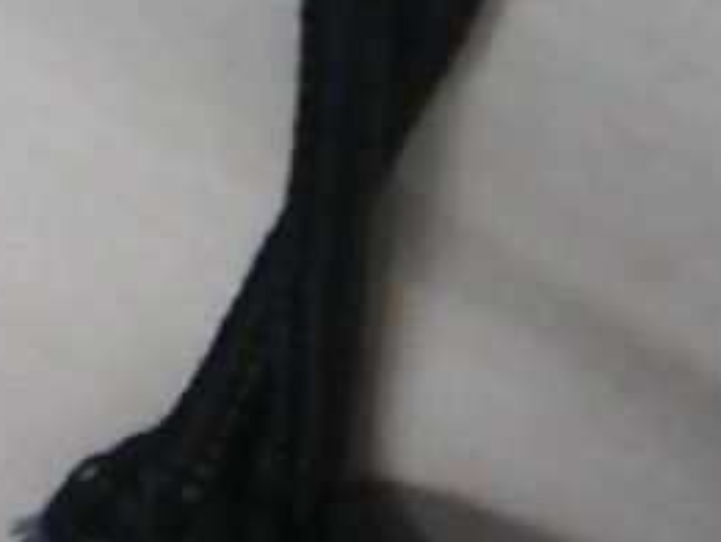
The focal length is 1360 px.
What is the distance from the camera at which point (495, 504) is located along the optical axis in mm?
113

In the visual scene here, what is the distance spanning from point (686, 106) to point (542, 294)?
0.02 metres

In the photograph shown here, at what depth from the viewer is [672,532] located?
0.358 feet

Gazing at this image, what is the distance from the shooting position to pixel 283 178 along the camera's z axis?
0.367 ft

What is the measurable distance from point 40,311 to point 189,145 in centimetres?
2.2

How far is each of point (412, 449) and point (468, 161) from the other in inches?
0.97

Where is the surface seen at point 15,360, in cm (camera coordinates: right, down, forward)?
(-3.2, 0.8, 12.3)

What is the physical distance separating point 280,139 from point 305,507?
0.03 metres

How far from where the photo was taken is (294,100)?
0.361 feet

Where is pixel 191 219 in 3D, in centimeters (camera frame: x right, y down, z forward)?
(-1.4, -0.4, 11.5)

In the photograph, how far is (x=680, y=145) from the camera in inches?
4.02

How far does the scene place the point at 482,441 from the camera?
112mm

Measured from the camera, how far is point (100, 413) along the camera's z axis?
122 millimetres

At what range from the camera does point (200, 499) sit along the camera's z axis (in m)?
0.12

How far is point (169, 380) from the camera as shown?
119 mm

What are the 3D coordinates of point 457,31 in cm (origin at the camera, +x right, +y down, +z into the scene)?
(0.7, -1.8, 10.2)

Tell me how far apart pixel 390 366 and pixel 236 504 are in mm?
17
